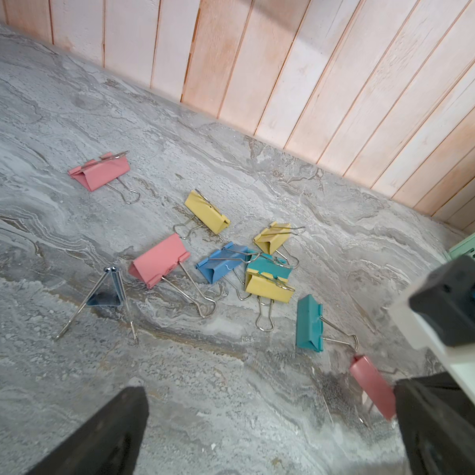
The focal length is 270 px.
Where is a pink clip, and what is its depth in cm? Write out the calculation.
Position in the image: (158, 261)
Opposite edges: (138, 278), (182, 242)
Apparent size = √((182 - 138)² + (278 - 242)²) = 57 px
Real size ≈ 5.0 cm
Distance = focal length × real size / apparent size = 270 × 5.0 / 57 = 23.7 cm
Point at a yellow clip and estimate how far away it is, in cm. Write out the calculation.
Position in the image: (197, 203)
Opposite edges: (188, 196), (224, 229)
Apparent size = √((224 - 188)² + (229 - 196)²) = 49 px
Real size ≈ 5.4 cm
Distance = focal length × real size / apparent size = 270 × 5.4 / 49 = 29.8 cm
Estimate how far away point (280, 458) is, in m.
0.204
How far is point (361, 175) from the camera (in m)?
0.570
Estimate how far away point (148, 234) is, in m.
0.263
